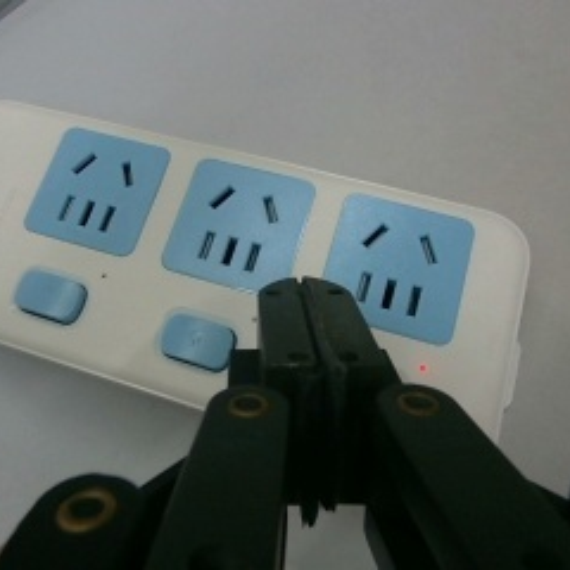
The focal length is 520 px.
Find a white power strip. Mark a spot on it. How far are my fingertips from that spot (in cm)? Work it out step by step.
Where the fingertips would meet: at (305, 314), depth ≈ 11.2 cm
White power strip: at (103, 236), depth ≈ 14.0 cm
Ahead = object depth - fingertip depth = 14.0 - 11.2 = 2.8 cm
Right of the fingertips ≈ -5.2 cm
Down from the fingertips ≈ -2.0 cm
Total distance = √(ahead² + right² + down²) = √(2.8² + (-5.2)² + (-2.0)²) = 6.2 cm
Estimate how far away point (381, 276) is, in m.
0.130
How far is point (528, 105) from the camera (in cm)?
17.4
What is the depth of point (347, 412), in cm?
7.8
